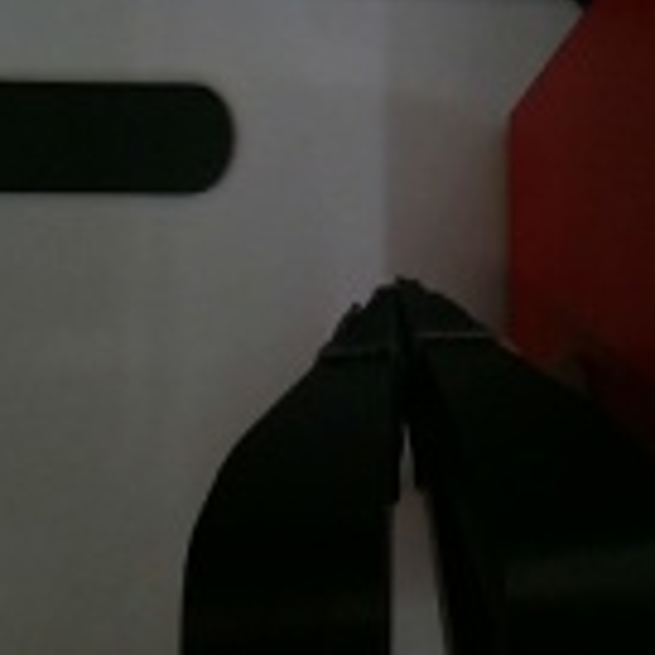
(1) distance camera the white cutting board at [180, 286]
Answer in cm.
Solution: Depth: 18.3 centimetres.
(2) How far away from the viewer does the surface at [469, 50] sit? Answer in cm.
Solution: It's roughly 18.8 centimetres from the lens.
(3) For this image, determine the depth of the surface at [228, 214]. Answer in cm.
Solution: The surface at [228, 214] sits about 18.4 centimetres away.
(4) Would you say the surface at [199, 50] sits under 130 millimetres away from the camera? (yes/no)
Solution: no
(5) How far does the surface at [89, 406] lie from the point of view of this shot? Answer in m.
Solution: I'd estimate 0.181 metres.
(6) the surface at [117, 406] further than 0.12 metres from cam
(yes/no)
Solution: yes
